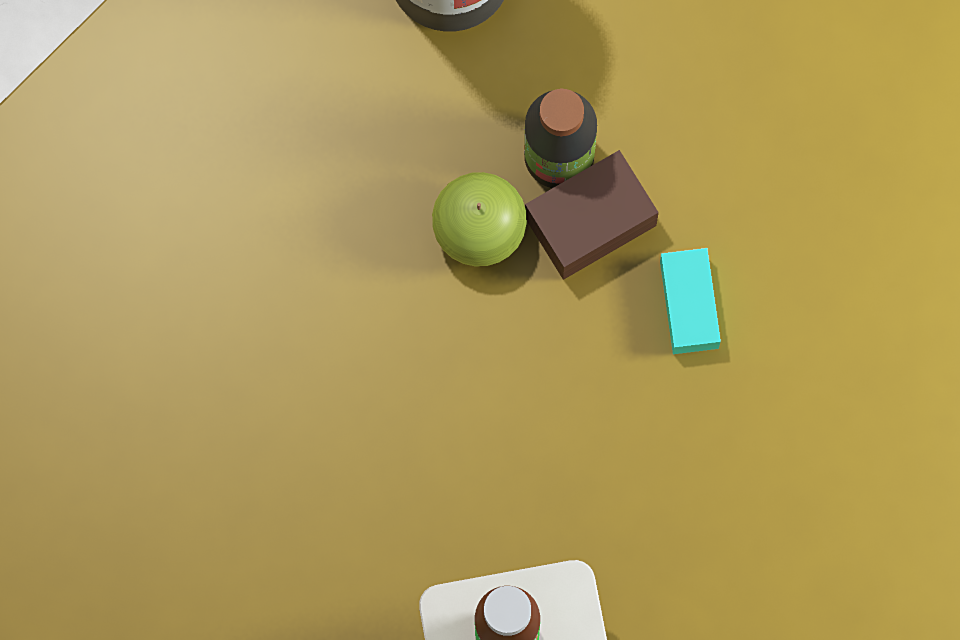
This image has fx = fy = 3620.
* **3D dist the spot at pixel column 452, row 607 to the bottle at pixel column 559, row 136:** 0.3 m
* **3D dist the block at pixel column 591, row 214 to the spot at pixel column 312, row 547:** 0.3 m
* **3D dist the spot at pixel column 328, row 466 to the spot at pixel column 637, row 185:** 0.3 m
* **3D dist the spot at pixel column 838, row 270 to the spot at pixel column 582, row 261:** 0.2 m
